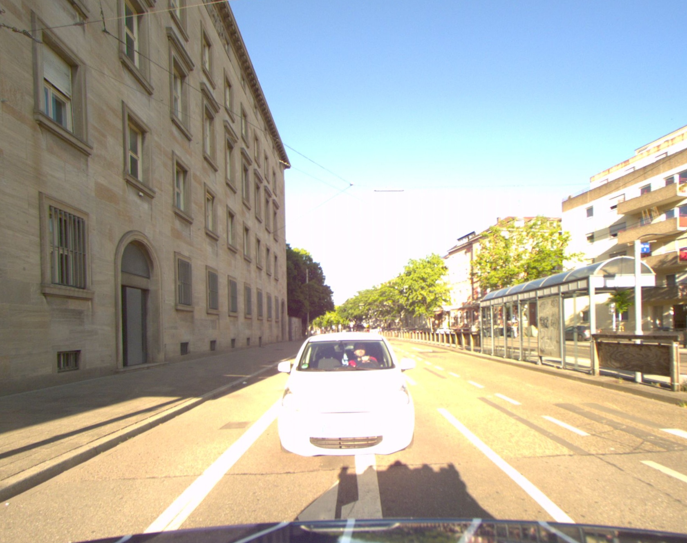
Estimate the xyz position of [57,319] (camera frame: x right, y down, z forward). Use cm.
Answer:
(-719, 125, 946)

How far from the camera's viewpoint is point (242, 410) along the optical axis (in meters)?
7.66

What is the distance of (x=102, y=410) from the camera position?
726 cm

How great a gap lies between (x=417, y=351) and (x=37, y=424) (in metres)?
19.7

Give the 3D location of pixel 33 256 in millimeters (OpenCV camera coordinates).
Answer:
(-7230, -293, 9028)

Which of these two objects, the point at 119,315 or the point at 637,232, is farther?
the point at 637,232

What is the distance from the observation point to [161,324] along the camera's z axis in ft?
46.8

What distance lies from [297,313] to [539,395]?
4795cm

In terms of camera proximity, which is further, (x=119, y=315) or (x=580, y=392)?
(x=119, y=315)

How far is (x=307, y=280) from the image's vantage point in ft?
191

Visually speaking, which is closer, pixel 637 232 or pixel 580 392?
pixel 580 392

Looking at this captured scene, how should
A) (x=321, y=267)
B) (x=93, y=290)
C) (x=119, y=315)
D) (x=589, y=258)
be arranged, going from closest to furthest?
(x=93, y=290)
(x=119, y=315)
(x=589, y=258)
(x=321, y=267)

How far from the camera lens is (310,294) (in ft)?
182

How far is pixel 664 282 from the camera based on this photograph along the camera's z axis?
3201 centimetres

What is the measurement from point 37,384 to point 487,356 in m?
15.9

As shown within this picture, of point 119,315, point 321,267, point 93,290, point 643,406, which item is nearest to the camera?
point 643,406

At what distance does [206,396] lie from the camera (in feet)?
29.0

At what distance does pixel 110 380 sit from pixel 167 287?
488 centimetres

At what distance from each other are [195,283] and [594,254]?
3975 centimetres

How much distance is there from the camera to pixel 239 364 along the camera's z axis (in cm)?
1612

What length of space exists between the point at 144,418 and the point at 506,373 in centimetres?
1035

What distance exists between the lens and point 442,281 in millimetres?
73224

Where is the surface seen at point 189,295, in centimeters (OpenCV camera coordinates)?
(-689, 113, 1693)
